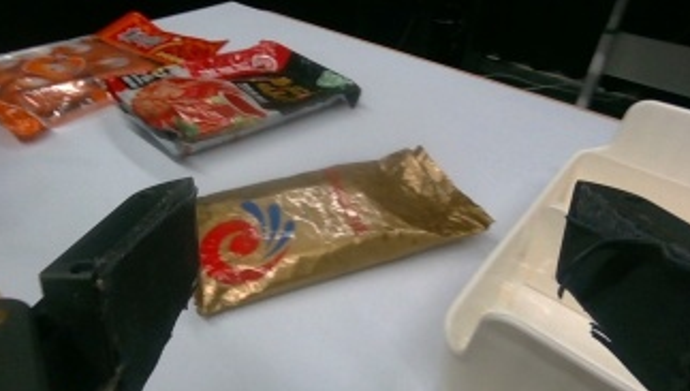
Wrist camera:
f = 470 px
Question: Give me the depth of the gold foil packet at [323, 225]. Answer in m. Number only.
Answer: 0.287

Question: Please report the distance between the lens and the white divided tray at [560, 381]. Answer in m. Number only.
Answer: 0.154

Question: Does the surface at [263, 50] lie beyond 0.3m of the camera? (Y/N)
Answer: Y

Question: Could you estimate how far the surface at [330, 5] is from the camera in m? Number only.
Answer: 1.638

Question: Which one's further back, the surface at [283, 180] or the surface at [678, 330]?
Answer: surface at [283, 180]

